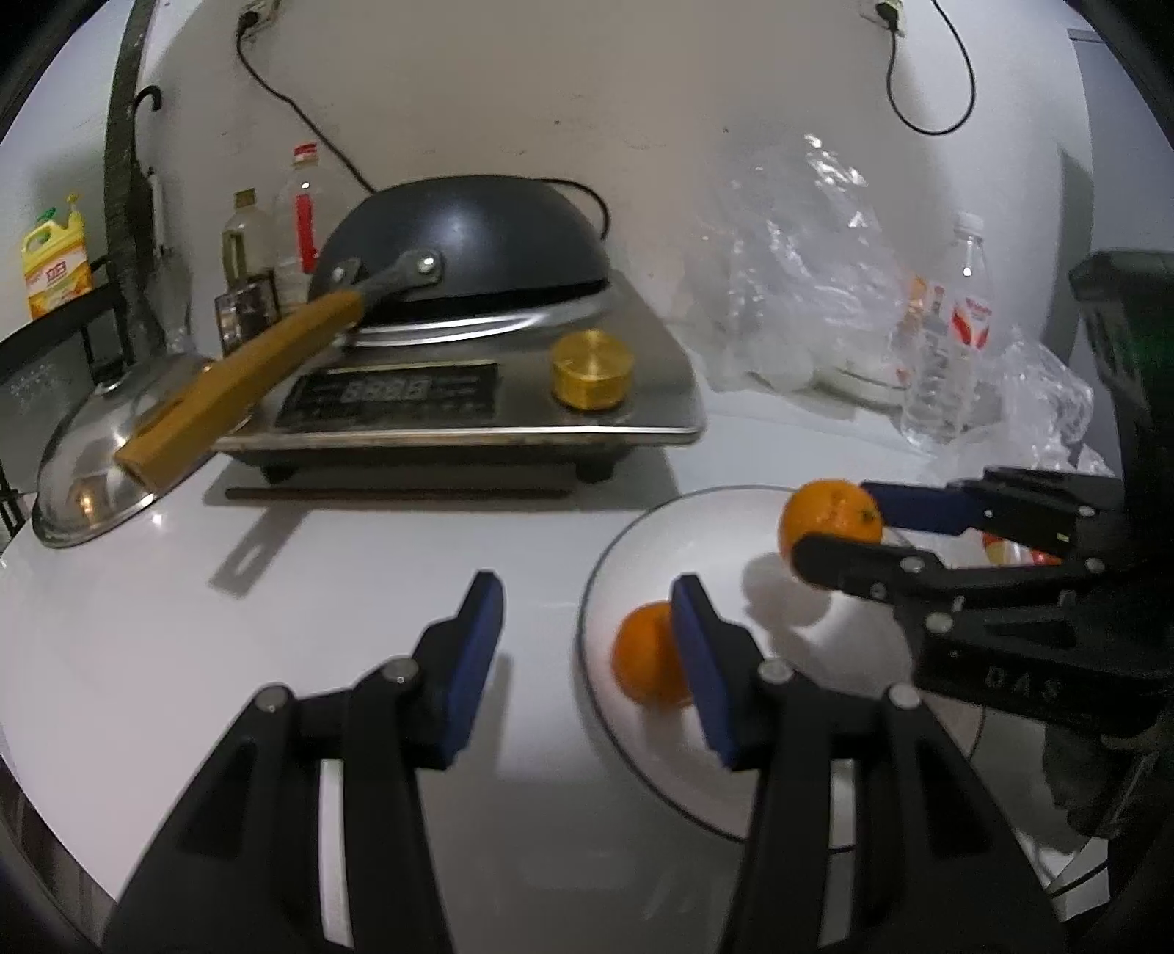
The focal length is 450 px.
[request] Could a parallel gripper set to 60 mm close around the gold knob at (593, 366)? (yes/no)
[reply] yes
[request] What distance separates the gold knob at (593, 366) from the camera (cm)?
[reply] approx. 19.6 cm
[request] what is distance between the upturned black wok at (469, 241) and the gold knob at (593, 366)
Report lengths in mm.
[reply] approx. 177 mm
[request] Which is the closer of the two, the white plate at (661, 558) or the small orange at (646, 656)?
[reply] the small orange
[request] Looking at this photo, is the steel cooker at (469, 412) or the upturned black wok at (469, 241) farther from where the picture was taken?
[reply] the upturned black wok
